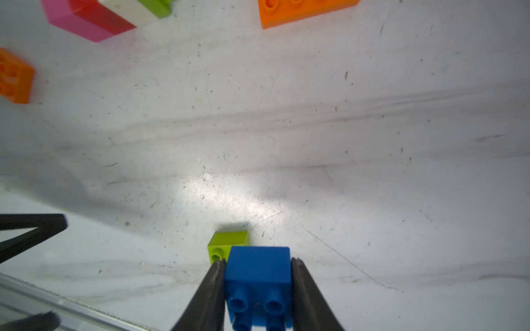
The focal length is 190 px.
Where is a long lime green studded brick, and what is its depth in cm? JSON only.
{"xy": [223, 240], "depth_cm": 15.6}
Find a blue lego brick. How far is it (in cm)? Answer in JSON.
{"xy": [258, 267], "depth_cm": 8.5}
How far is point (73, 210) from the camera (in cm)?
18.0
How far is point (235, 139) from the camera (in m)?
0.150
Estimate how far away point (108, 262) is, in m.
0.188
